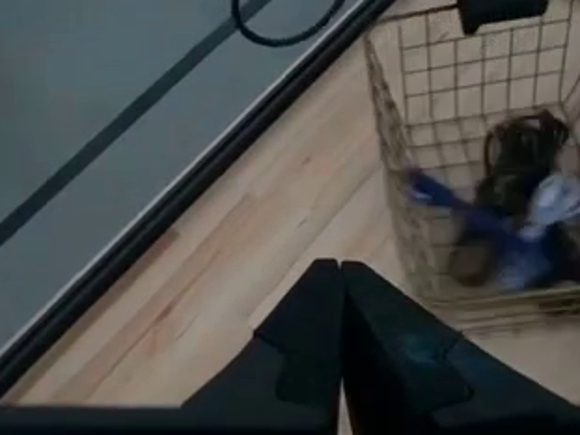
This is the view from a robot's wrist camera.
**Does the camera see pixel x=472, y=92 at a greater distance than pixel x=101, y=43?
A. No B. Yes**
A. No

**Given pixel x=336, y=73 and pixel x=530, y=167, return the one closer to the camera.
A. pixel x=530, y=167 B. pixel x=336, y=73**
A. pixel x=530, y=167

**What's the z-distance of pixel x=92, y=86 from the camera?
A. 2.0 meters B. 1.0 meters**
A. 2.0 meters

